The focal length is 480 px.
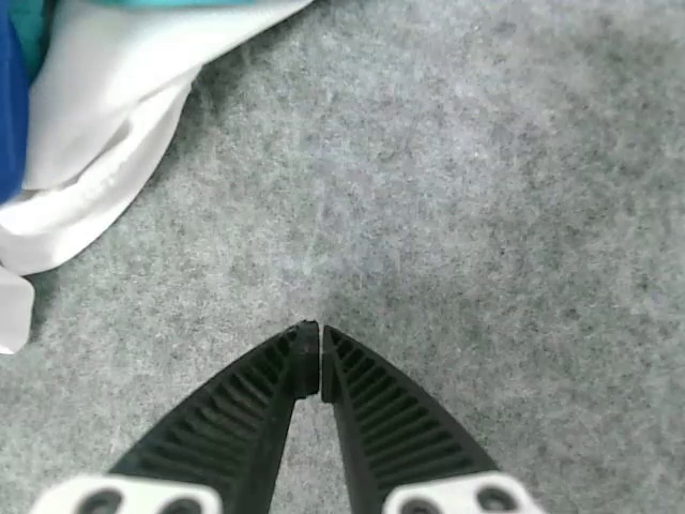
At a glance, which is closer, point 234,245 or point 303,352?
point 303,352

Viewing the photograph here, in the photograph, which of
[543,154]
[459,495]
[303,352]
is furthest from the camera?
[543,154]

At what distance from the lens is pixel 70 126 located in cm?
13.0

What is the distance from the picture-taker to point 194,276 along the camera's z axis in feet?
0.47

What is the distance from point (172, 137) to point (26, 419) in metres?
0.09

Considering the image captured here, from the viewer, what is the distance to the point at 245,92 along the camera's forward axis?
0.479 ft

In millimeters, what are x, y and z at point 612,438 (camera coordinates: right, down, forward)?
(69, 48, 130)

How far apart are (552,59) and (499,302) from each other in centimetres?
7.2

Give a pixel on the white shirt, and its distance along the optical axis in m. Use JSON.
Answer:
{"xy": [96, 130], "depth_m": 0.133}

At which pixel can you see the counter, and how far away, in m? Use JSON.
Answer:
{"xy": [482, 194], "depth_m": 0.138}

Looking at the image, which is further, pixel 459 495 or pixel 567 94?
pixel 567 94

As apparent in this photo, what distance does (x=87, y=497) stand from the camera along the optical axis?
6.7 centimetres

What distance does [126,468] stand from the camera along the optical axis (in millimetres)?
77

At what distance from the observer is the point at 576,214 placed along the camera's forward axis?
0.444ft

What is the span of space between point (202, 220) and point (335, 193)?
0.132 ft

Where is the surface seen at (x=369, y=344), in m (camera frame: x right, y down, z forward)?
(0.005, 0.025, 0.137)

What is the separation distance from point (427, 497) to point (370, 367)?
4.4 cm

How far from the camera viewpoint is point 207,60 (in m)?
0.13

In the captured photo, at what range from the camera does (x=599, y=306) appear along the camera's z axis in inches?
5.22
